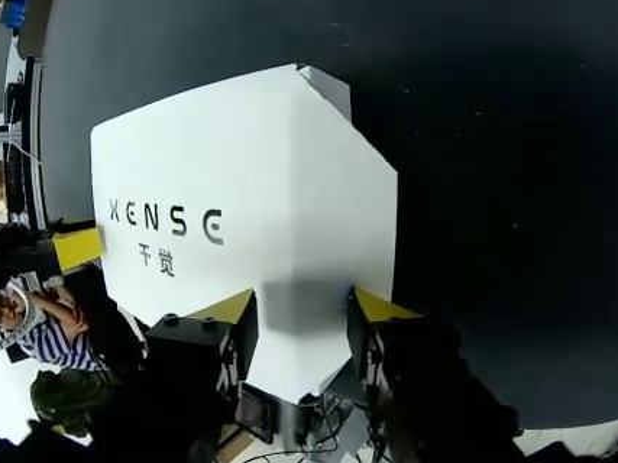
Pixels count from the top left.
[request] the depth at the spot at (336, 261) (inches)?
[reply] That's 4.6 in.
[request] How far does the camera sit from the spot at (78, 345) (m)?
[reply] Somewhere near 1.057 m.
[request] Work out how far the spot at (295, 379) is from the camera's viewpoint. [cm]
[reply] About 13.1 cm from the camera.
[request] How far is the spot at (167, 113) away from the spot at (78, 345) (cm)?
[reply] Approximately 149.4 cm.
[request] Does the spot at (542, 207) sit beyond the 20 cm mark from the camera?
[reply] no
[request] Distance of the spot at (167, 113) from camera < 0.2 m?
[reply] yes
